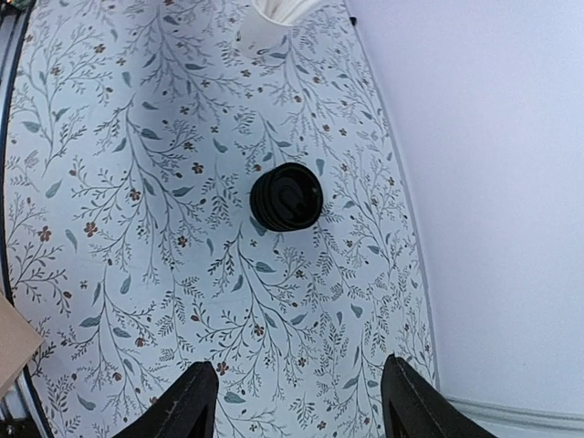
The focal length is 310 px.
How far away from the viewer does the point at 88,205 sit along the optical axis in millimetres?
333

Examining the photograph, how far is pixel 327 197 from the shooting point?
52.3cm

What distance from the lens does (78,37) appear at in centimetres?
34.7

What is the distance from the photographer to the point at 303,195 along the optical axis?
43.8 centimetres

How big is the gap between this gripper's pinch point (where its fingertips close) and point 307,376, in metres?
0.399

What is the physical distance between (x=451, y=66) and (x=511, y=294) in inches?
18.06

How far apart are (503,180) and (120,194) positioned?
24.17 inches

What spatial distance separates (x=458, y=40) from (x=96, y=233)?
2.294ft

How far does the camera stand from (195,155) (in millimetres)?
420

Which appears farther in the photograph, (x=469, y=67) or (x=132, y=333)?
(x=469, y=67)

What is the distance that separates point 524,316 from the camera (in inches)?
17.68

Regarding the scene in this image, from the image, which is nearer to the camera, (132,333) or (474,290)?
(132,333)

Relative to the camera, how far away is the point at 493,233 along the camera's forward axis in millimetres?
501

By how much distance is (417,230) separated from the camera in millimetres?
635

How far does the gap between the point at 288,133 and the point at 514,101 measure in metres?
0.410

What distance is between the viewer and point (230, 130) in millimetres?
455

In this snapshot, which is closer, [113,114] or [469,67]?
[113,114]

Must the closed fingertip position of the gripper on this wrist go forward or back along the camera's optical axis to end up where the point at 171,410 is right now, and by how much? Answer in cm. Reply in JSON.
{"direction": "back", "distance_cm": 3.2}

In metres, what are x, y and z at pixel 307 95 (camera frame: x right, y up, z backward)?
(0.025, 0.225, -0.547)

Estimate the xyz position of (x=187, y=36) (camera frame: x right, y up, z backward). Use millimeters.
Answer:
(-180, 306, -445)

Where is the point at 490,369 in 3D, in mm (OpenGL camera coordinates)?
(412, -319, -506)

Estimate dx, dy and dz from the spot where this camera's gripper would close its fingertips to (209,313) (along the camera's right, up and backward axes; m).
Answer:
(-0.113, -0.076, -0.295)

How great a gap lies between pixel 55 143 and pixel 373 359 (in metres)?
0.611

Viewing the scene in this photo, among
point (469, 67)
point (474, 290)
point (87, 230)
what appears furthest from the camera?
point (474, 290)

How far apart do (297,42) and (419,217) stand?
0.451 metres

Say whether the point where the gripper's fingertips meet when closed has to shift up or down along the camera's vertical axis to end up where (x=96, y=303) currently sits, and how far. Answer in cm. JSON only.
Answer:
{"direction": "down", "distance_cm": 5.3}

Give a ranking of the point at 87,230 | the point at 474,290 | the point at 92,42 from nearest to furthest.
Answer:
the point at 87,230 → the point at 92,42 → the point at 474,290
